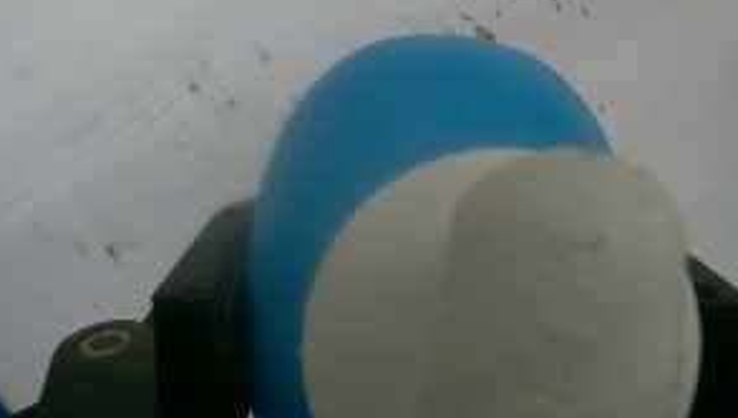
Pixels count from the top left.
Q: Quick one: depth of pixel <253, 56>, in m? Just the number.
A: 0.22
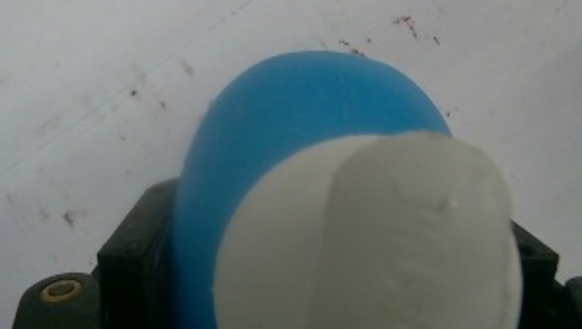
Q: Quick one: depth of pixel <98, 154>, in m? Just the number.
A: 0.22
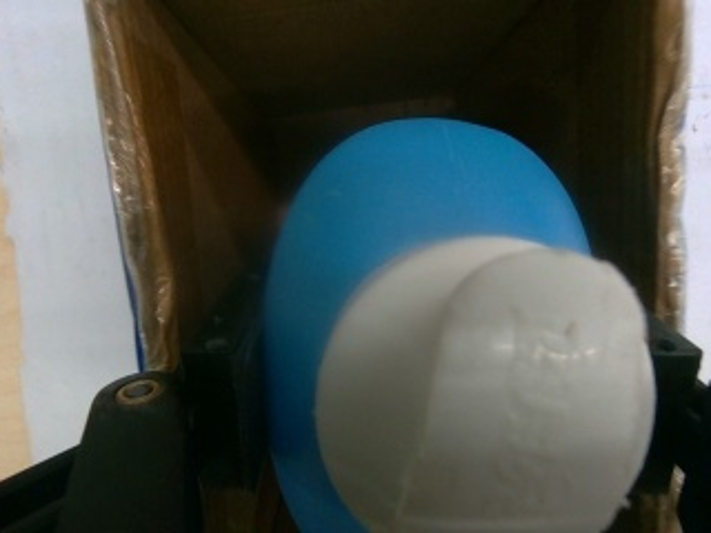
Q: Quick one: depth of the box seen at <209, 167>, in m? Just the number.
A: 0.12
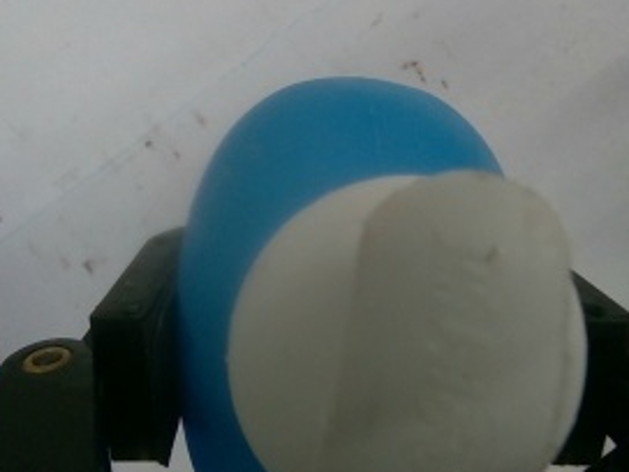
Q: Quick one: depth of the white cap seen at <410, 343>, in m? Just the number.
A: 0.06
